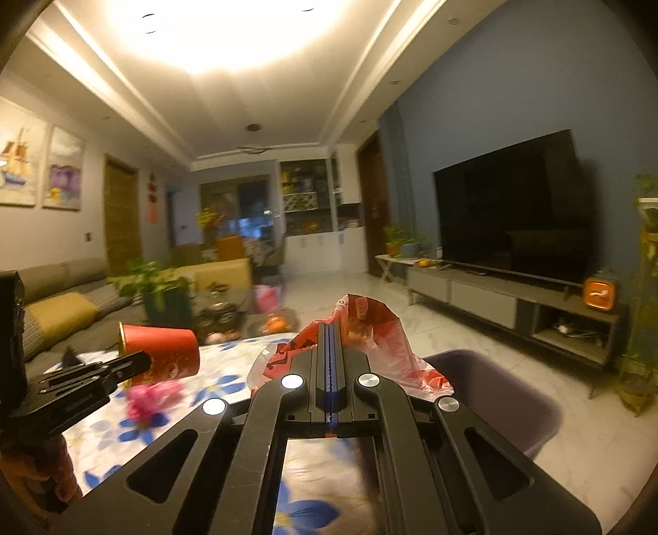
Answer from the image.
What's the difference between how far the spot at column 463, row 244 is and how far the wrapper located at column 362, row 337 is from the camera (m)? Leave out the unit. 1.75
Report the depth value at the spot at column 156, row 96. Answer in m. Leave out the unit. 1.97
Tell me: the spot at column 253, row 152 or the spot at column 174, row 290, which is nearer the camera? spot at column 174, row 290
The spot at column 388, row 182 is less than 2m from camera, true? no
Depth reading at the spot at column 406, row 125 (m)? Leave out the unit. 2.63
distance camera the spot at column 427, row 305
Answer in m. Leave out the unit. 2.37
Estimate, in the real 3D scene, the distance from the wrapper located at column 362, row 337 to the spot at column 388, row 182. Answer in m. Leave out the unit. 3.60
